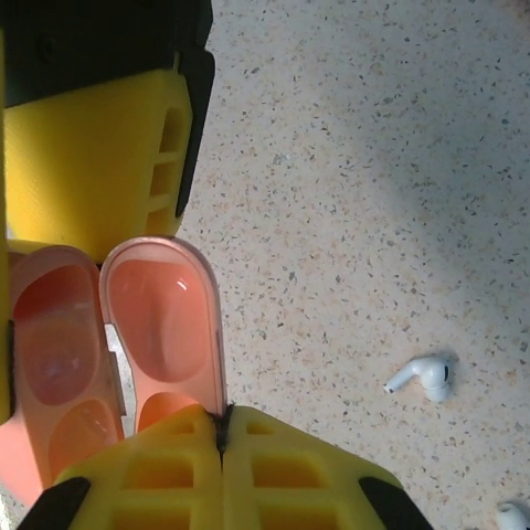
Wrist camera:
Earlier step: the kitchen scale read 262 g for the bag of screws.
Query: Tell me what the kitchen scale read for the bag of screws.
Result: 262 g
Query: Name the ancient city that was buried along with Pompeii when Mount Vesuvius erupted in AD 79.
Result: Herculaneum was also buried by the eruption of Mount Vesuvius in AD 79.
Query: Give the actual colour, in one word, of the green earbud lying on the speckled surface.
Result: White
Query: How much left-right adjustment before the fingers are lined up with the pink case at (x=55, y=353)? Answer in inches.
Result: left: 1.3 in
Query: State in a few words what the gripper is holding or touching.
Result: An open pink case
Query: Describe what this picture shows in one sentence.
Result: Yellow and black gripper parts are next to an open pink case on a speckled pale surface, with a white earbud lying to the right and part of another white item at the bottom right corner.
